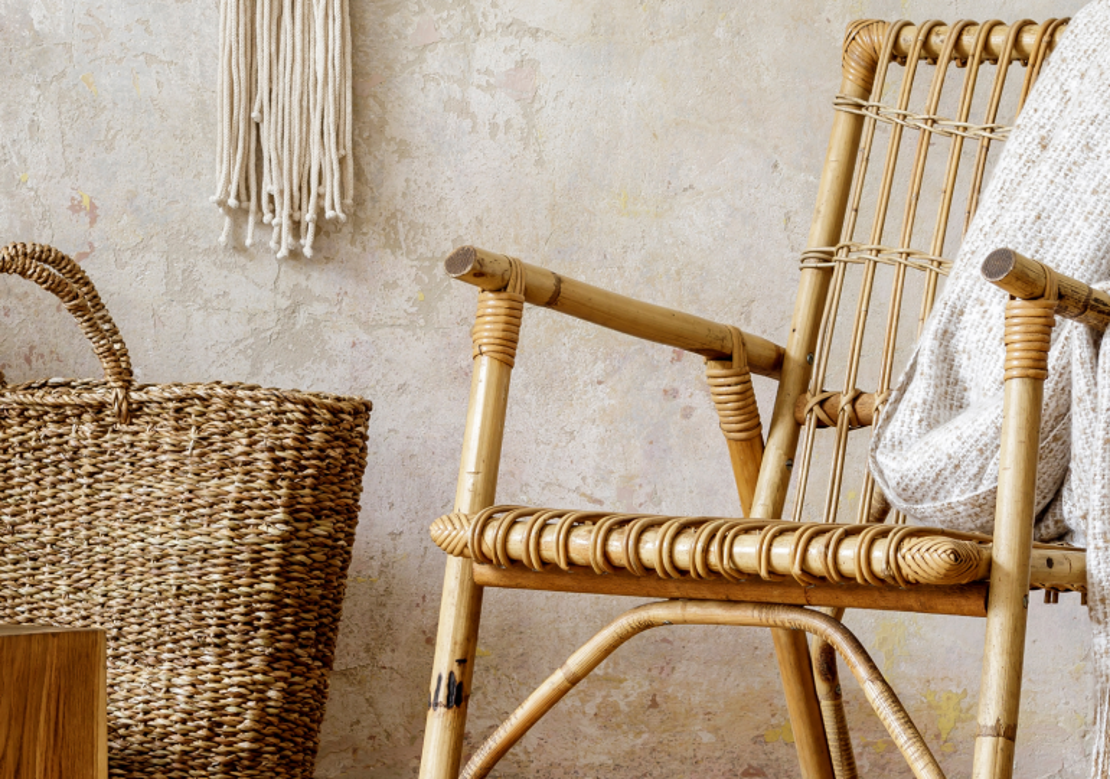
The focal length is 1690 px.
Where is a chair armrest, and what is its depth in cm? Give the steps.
Location: (614, 310)
Opposite edges: (447, 258), (782, 362)
Size in the image = √((782 − 447)² + (362 − 258)²) = 351 px
Real size ≈ 31.9 cm
Depth = focal length × real size / size in the image = 1690 × 31.9 / 351 = 153.6 cm
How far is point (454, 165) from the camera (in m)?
2.250
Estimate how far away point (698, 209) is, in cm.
220.6
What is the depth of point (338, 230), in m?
2.241
